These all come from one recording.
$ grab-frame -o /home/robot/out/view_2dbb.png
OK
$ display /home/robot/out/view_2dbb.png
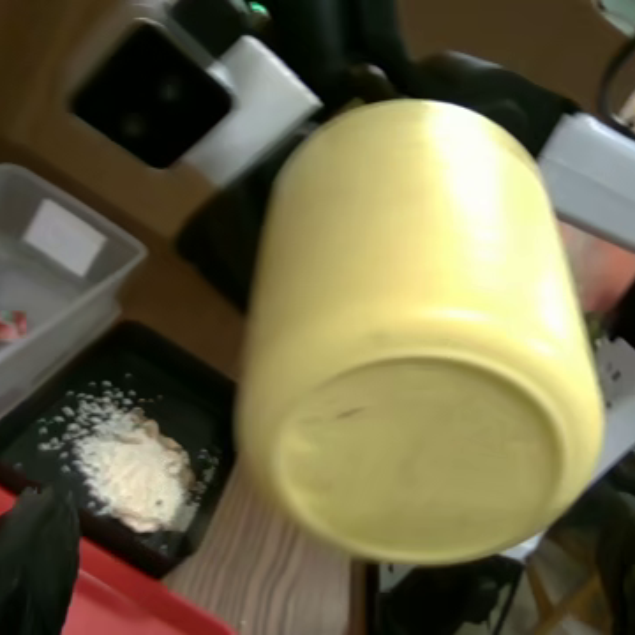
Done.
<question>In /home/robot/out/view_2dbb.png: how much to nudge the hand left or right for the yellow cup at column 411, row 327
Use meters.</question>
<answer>0.013m to the right.</answer>
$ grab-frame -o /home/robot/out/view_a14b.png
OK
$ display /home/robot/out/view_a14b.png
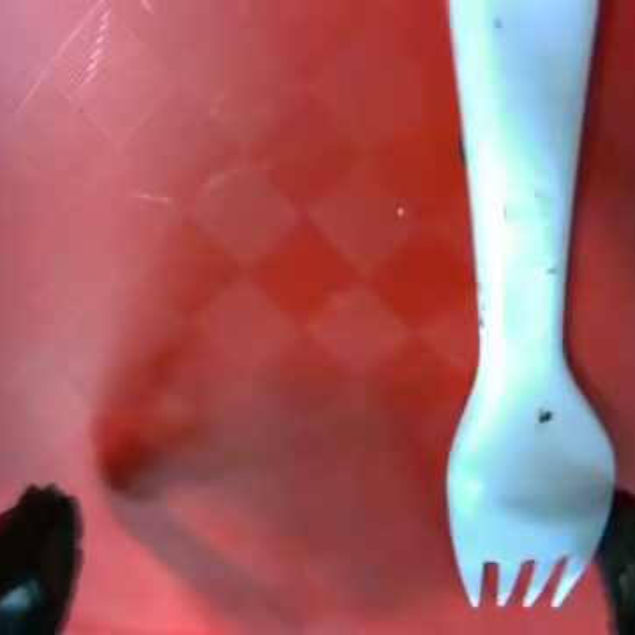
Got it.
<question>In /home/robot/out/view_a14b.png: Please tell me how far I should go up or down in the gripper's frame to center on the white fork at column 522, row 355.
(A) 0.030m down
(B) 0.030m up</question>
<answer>B</answer>
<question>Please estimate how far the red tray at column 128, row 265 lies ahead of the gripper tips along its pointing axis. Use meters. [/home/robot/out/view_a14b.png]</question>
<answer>0.011m.</answer>
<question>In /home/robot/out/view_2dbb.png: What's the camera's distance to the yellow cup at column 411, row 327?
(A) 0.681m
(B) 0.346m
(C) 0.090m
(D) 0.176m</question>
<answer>C</answer>
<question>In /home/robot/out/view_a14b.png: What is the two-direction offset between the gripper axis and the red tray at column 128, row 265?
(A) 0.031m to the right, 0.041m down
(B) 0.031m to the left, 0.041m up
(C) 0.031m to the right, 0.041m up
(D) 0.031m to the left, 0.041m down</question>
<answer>B</answer>
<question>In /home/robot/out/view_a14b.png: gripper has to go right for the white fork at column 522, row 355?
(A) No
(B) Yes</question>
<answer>B</answer>
